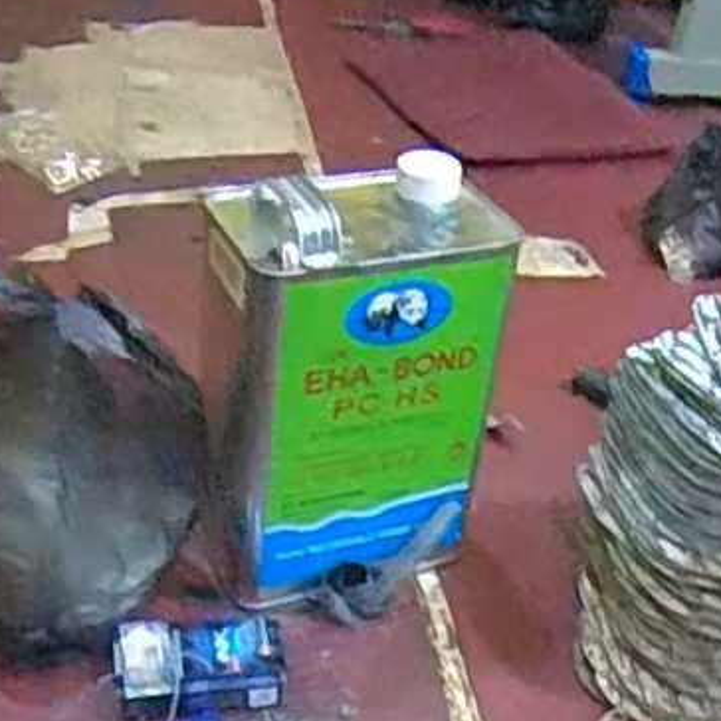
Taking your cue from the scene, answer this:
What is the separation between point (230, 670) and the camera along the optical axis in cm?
71.7

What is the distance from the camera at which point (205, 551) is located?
2.706 ft

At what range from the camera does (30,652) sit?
735 mm

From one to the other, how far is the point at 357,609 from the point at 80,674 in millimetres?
181

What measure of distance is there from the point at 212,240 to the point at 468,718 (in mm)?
320

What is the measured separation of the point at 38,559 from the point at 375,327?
241mm

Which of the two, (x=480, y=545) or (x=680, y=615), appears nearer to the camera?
(x=680, y=615)

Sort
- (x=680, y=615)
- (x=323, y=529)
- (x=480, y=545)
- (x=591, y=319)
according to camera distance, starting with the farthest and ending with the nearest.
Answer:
(x=591, y=319) > (x=480, y=545) > (x=323, y=529) > (x=680, y=615)

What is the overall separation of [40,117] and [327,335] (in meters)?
0.940

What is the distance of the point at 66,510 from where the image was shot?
710mm

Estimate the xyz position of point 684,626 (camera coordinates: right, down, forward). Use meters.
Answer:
(0.186, 0.153, 0.704)

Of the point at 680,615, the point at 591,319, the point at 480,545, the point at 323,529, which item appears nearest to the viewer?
the point at 680,615

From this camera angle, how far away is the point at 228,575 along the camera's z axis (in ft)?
2.744

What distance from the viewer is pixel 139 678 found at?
704 millimetres

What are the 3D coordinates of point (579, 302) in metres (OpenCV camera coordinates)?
(0.227, -0.060, 1.277)

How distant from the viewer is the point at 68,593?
2.356 feet

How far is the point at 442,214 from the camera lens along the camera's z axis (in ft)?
2.486

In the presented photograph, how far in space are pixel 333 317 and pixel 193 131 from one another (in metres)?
0.928

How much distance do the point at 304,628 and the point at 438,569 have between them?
0.375 ft

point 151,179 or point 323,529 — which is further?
point 151,179

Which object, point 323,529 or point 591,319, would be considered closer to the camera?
point 323,529

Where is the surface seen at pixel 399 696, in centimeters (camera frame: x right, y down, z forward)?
(2.3, 20.3, 73.9)

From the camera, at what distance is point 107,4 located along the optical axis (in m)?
2.684
